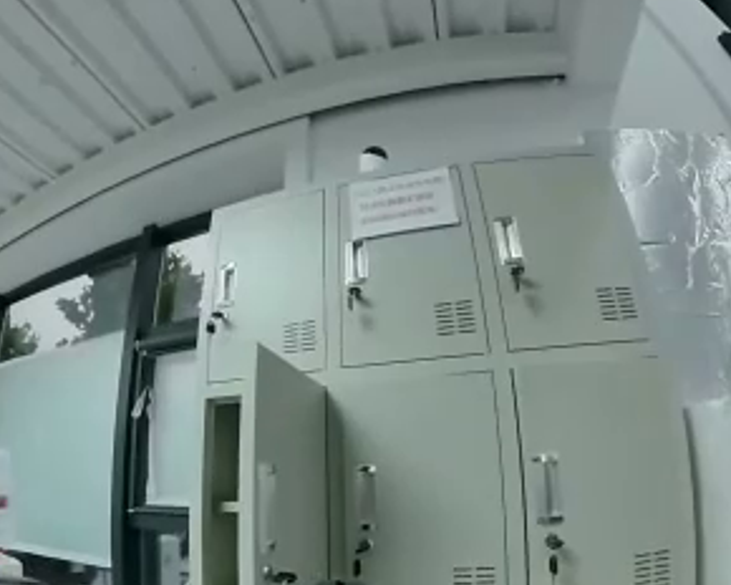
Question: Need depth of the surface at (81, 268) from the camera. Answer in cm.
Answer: 216.7 centimeters.

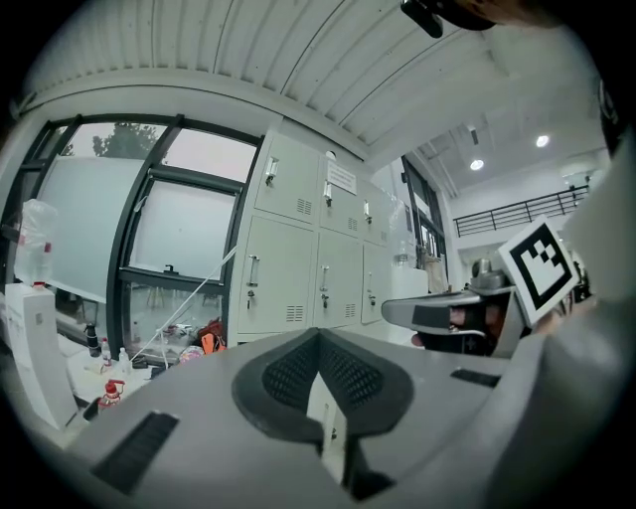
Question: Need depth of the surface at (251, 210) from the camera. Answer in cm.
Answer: 52.7 centimeters.

